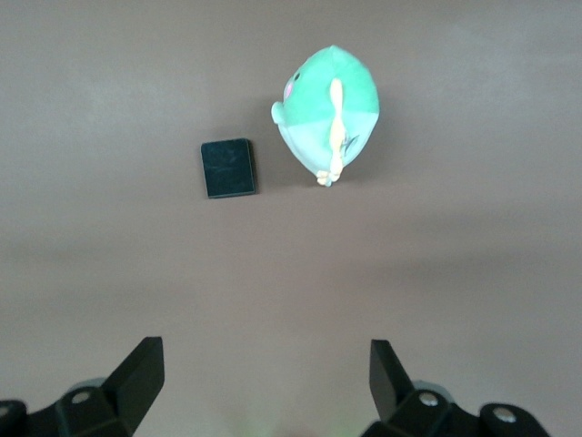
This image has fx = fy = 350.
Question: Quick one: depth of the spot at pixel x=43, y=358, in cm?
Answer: Roughly 60.7cm from the viewpoint.

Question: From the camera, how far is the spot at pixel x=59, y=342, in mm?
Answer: Roughly 601mm.

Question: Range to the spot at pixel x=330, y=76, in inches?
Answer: Maybe 13.6in.

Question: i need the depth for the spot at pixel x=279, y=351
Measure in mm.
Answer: Roughly 603mm from the viewpoint.

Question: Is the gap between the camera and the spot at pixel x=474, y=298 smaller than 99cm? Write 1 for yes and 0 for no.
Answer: 1

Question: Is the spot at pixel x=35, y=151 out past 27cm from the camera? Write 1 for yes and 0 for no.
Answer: 1

